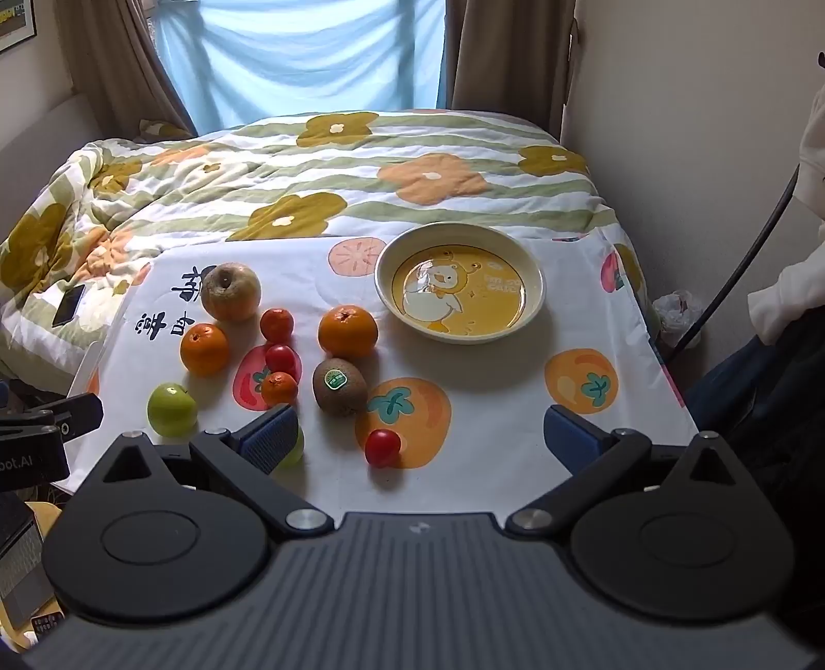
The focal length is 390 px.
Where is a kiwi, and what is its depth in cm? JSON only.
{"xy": [339, 387], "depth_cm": 33.8}
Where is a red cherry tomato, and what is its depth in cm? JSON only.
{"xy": [382, 447], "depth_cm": 31.6}
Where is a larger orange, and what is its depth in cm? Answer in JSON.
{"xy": [348, 329], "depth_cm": 37.2}
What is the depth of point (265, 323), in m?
0.396
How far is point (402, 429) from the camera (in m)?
0.351
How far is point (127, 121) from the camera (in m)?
1.268
